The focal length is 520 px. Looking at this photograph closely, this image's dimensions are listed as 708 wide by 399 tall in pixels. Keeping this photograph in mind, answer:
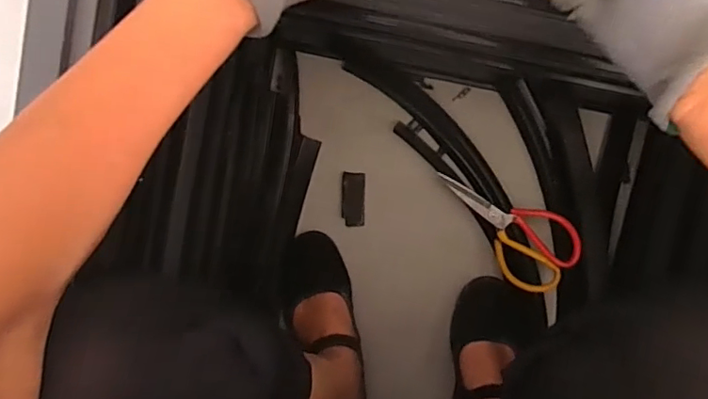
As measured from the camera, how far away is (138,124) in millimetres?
282

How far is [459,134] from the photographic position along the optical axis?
69.0 centimetres

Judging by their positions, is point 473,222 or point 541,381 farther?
point 473,222

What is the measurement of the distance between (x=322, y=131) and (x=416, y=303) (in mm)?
261

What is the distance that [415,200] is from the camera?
698 mm

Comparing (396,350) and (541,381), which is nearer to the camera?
(541,381)

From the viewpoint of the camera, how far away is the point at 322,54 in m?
0.68

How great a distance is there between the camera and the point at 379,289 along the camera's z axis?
70.4 cm

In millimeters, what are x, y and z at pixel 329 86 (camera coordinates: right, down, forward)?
(-31, -149, 687)

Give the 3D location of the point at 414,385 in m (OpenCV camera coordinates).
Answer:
(0.083, 0.255, 0.718)

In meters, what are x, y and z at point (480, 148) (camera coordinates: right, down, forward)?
(0.168, -0.068, 0.695)

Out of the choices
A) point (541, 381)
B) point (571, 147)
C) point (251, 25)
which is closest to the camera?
point (251, 25)

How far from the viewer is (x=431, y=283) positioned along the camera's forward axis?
0.69 meters

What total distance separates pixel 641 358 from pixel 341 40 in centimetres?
50.5

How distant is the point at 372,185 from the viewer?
70.6cm

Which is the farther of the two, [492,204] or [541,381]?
[492,204]

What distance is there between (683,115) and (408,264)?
0.44 metres

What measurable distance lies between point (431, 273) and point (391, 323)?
0.282 ft

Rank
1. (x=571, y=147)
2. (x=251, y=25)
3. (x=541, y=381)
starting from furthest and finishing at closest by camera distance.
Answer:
(x=571, y=147) → (x=541, y=381) → (x=251, y=25)

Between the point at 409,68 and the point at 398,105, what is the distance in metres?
0.05

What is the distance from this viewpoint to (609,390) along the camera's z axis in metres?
0.32

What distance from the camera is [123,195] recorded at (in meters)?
0.28

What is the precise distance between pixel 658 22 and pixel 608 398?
0.22 meters
